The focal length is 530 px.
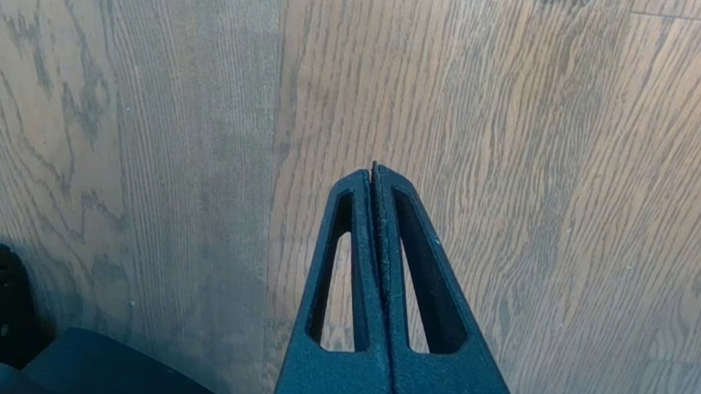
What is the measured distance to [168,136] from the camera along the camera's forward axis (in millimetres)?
427

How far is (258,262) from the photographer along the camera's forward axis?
0.475 meters

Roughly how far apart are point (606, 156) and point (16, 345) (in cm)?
53.6

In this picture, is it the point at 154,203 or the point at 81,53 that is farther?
the point at 154,203

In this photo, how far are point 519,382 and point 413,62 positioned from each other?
1.130 feet

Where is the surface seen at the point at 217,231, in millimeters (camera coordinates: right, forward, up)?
(-120, 463, -31)

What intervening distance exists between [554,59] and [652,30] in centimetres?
7.1

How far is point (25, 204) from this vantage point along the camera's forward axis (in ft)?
1.498

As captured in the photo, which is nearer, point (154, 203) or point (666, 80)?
point (666, 80)

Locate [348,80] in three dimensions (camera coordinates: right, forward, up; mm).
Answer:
(-3, 405, 89)

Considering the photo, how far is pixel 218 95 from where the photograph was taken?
0.411m

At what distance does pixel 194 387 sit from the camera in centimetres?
48.8

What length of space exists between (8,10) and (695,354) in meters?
0.684

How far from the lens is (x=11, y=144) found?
43.3 centimetres

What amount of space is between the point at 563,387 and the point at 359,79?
38.1cm

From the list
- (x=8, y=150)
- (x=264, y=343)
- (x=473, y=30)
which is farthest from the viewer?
(x=264, y=343)

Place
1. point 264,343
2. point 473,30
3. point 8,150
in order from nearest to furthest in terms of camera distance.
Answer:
point 473,30
point 8,150
point 264,343

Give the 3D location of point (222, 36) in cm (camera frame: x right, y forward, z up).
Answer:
(-9.7, 39.3, 12.1)

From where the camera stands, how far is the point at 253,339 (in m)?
0.514

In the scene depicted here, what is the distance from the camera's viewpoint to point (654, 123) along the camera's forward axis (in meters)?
0.422

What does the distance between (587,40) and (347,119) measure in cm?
18.5

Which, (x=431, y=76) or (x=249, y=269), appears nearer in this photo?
(x=431, y=76)

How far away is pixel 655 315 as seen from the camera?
507 mm
